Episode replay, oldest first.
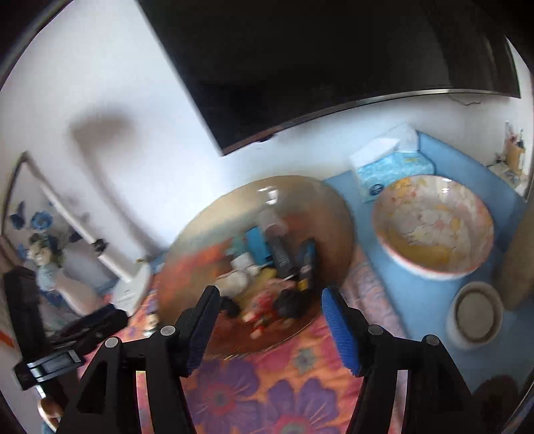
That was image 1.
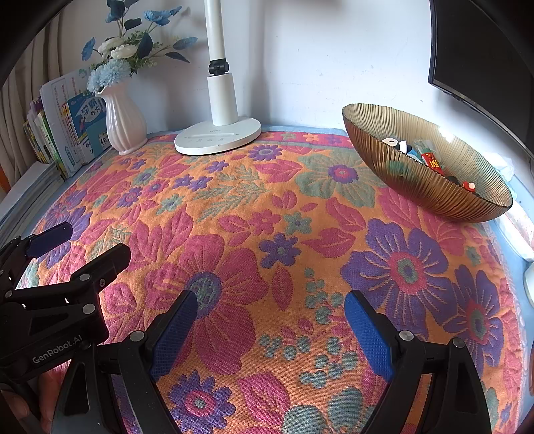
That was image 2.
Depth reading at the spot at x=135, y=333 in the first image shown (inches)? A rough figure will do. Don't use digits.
twelve inches
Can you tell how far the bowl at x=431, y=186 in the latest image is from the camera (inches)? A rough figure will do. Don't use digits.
five inches
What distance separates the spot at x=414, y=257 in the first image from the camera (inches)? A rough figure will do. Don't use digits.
eight inches
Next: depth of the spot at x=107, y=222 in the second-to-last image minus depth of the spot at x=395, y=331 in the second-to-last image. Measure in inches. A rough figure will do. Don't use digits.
nine inches
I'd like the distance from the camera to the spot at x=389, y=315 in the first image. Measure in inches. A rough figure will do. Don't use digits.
seven inches
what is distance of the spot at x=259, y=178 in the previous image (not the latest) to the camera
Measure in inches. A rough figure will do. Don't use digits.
fifteen inches
